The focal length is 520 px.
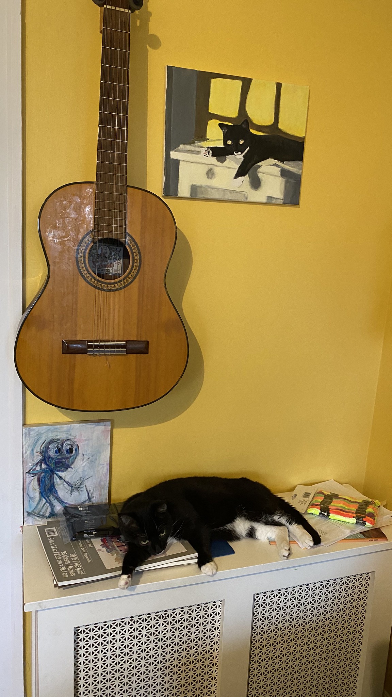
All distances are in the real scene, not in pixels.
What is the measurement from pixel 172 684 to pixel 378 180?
5.38 ft

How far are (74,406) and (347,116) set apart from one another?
4.03ft

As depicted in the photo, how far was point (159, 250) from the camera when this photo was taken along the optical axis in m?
1.37

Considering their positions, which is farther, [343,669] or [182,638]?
[343,669]

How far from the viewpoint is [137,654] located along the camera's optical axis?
133 centimetres

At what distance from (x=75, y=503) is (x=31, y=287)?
642mm

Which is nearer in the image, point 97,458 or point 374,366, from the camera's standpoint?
point 97,458

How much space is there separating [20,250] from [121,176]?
13.1 inches

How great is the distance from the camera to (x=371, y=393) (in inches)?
73.9

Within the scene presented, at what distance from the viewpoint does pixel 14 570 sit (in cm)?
150

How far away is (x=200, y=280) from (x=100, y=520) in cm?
75

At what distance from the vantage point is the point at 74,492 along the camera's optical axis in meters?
1.53

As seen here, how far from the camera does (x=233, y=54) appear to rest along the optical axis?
149 cm

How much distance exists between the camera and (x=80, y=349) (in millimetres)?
1329

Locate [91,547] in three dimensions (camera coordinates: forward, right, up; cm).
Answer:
(136, -27, -52)

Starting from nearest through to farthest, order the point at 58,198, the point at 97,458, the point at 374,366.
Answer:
the point at 58,198, the point at 97,458, the point at 374,366

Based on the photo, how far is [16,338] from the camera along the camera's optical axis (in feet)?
4.24

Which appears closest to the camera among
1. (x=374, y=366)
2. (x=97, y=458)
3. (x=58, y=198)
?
(x=58, y=198)

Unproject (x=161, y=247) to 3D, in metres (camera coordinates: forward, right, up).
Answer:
(1.37, -0.09, 0.27)

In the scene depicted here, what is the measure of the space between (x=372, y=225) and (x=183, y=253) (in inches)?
26.8

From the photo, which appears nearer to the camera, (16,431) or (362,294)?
(16,431)

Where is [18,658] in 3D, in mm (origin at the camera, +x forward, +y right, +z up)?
(1526, -520, -909)

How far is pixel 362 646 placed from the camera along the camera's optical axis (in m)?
1.63
